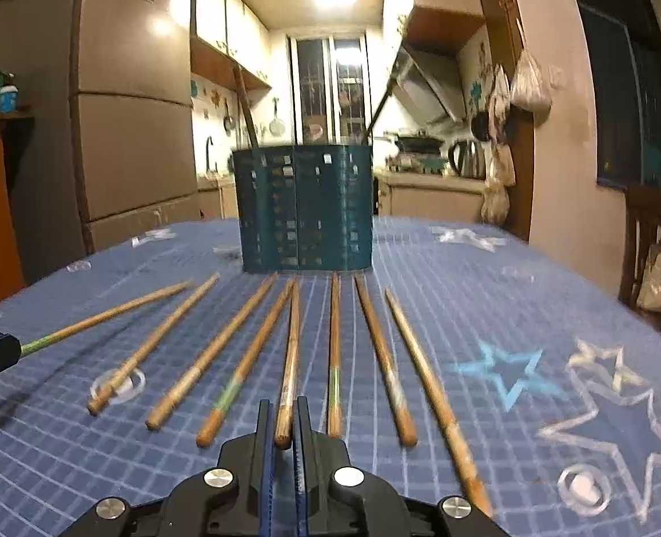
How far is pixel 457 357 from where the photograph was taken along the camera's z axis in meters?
0.210

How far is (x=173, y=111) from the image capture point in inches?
40.47

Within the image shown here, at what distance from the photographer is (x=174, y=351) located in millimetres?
215

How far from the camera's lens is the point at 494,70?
131.2 centimetres

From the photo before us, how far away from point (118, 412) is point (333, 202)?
10.57 inches

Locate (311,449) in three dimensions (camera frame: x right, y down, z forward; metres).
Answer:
(-0.004, 0.050, 0.088)

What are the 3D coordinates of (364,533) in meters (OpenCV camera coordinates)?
(0.009, 0.053, 0.057)

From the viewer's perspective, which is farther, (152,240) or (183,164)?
(183,164)

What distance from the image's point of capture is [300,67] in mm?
3164

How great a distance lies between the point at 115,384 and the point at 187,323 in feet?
0.306

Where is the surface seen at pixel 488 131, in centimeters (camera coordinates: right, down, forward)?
(67.2, -58.6, 130.4)

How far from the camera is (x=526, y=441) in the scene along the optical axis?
13.4cm

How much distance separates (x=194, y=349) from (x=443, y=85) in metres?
2.227

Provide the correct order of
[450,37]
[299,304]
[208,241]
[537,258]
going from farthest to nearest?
[450,37], [208,241], [537,258], [299,304]

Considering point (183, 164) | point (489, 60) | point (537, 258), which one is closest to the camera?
point (537, 258)

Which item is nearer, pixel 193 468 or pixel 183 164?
pixel 193 468

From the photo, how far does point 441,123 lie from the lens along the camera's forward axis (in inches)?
89.60

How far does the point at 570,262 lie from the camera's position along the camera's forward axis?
4.208ft

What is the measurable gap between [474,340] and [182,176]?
3.732 ft

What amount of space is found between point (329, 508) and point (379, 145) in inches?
136.70

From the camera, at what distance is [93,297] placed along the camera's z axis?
318mm

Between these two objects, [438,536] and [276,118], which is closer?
[438,536]

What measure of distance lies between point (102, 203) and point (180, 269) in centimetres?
55.8
